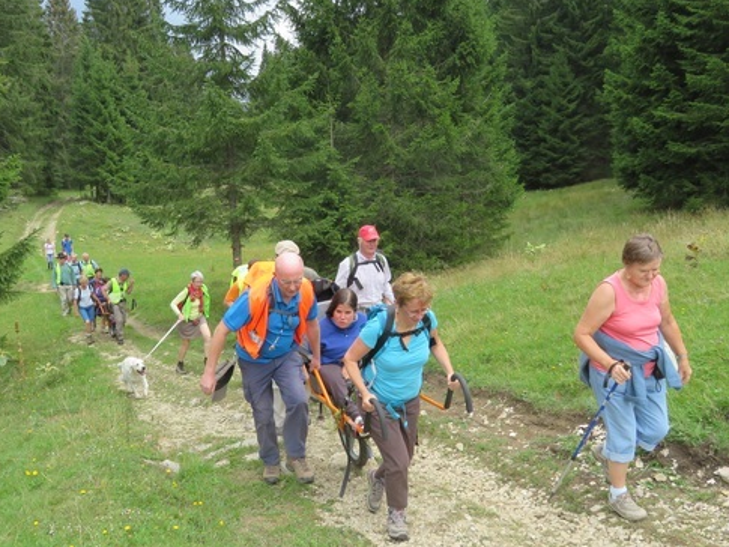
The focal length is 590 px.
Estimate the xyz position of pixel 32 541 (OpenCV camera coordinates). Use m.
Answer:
(-2.59, 2.09, 4.54)

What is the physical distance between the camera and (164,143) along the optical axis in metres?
13.9

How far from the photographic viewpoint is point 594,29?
34.7 m

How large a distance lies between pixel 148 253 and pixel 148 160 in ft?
65.8

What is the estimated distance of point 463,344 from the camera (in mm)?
9373

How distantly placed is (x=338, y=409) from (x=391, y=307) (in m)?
1.64

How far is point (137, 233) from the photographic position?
3756 cm

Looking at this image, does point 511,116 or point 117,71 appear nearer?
point 511,116

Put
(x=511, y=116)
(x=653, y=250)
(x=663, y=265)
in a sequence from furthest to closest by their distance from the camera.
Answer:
(x=511, y=116) > (x=663, y=265) > (x=653, y=250)

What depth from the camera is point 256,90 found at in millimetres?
14363

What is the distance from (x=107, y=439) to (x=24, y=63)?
48.6 metres

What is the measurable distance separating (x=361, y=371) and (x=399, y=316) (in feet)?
2.10

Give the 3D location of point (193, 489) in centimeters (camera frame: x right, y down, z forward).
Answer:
(-162, 203, 555)

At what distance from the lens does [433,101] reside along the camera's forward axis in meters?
14.9

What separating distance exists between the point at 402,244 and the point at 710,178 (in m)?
10.2

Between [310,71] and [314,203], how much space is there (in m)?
3.96

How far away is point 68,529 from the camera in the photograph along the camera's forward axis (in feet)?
15.4

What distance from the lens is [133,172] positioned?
14411 millimetres

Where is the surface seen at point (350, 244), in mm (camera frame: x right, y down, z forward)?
(-350, -741, 14851)

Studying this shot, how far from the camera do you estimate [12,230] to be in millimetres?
34058

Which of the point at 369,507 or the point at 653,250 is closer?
the point at 653,250

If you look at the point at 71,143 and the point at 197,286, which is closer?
the point at 197,286

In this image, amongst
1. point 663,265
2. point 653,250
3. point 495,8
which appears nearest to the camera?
point 653,250
